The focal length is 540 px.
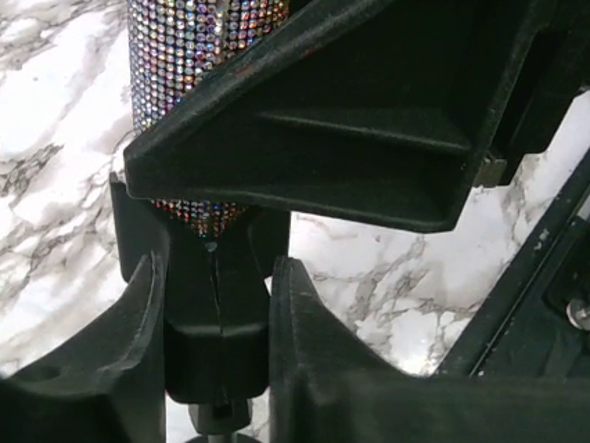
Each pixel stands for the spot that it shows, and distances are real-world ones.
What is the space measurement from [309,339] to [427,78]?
0.220 feet

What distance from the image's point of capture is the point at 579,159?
59.9 cm

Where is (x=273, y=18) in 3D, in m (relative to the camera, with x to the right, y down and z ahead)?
(-0.005, -0.047, 0.125)

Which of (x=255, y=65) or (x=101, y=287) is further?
(x=101, y=287)

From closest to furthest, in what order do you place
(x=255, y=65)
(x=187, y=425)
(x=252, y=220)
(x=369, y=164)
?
(x=255, y=65), (x=369, y=164), (x=252, y=220), (x=187, y=425)

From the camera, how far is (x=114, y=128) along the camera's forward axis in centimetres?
50.0

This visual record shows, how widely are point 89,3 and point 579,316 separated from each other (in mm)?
576

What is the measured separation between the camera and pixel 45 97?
498 mm

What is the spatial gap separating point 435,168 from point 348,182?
0.84 inches

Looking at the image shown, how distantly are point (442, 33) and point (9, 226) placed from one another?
1.403ft

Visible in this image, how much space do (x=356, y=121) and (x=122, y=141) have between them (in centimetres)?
41.5

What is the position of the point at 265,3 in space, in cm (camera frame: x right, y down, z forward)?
(-0.7, -4.9, 11.9)

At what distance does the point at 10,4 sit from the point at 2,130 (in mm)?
158

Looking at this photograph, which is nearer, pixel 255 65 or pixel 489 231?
pixel 255 65

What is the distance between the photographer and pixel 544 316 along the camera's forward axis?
0.510 m

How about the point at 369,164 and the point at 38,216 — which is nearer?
the point at 369,164

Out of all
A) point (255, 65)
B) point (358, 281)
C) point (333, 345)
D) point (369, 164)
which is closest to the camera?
point (333, 345)

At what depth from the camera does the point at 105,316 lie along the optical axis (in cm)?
9.7

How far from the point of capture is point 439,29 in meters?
0.114

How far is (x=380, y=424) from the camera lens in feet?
0.117

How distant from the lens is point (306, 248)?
1.608 ft

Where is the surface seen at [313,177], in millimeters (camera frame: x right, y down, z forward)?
(4, -11, 136)

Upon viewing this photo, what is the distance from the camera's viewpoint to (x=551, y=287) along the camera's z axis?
0.520 meters
